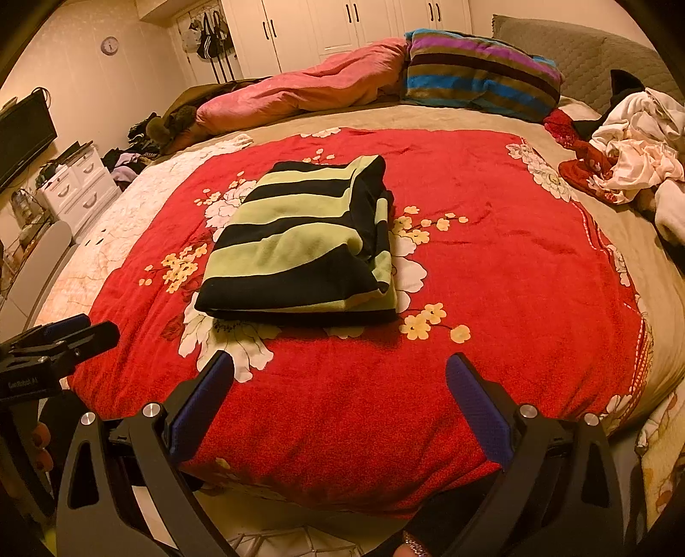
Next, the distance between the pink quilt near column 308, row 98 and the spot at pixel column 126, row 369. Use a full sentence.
The Euclidean distance from the pink quilt near column 308, row 98 to the spot at pixel column 126, row 369 measures 96.5 cm.
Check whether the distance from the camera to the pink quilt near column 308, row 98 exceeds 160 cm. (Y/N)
N.
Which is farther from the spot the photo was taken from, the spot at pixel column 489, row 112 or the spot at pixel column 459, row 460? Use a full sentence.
Given the spot at pixel column 489, row 112 and the spot at pixel column 459, row 460, the farther one from the lens is the spot at pixel column 489, row 112.
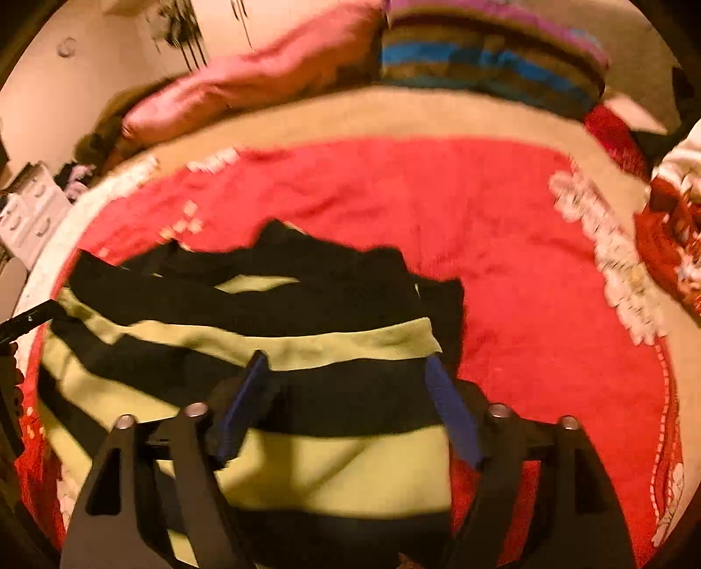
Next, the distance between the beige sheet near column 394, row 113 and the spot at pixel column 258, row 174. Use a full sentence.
The Euclidean distance from the beige sheet near column 394, row 113 to the spot at pixel column 258, row 174 measures 28.0 cm.
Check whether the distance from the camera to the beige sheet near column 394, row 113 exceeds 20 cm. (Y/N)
Y.
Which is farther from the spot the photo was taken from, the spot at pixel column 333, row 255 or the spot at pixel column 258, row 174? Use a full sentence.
Given the spot at pixel column 333, row 255 and the spot at pixel column 258, row 174, the farther one from the lens is the spot at pixel column 258, row 174.
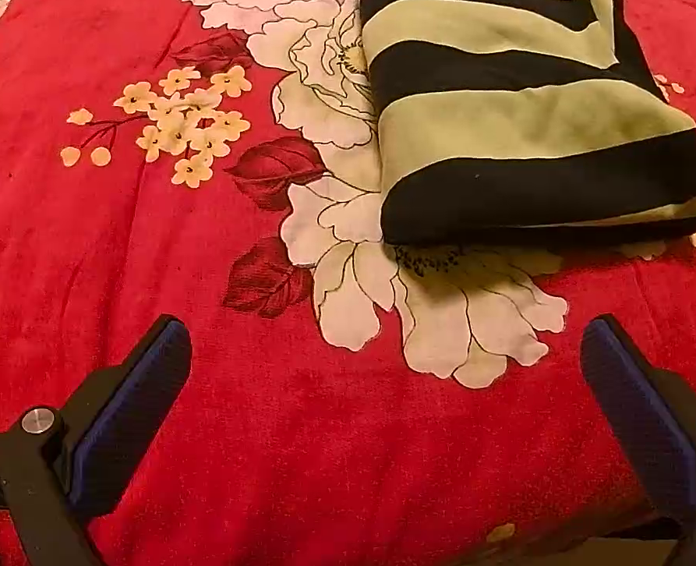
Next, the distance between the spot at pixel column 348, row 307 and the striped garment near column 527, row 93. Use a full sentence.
The Euclidean distance from the spot at pixel column 348, row 307 to the striped garment near column 527, row 93 measures 14.6 cm.
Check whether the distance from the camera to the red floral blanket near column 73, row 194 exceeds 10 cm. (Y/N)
Y.
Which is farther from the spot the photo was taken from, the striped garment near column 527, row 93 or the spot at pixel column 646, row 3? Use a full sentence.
Given the striped garment near column 527, row 93 and the spot at pixel column 646, row 3, the farther one from the lens is the spot at pixel column 646, row 3.
